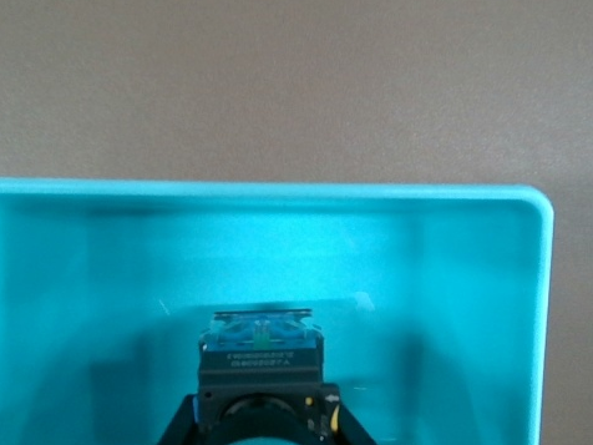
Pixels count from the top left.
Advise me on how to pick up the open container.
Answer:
Grip it by its rim and lift it evenly so that it doesn't tip.
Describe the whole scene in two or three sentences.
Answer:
A bright turquoise open container with rounded corners sits on a plain brownish-grey surface. A black mechanical part with a translucent blue piece and some small printed text reaches in from the bottom edge of the photo. Soft shadows fall across the inside of the container.
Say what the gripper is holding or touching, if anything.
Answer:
Nothing that can be clearly seen.
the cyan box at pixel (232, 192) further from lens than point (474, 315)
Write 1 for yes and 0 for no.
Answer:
0
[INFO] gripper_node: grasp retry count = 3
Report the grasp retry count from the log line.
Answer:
The grasp retry count is 3.
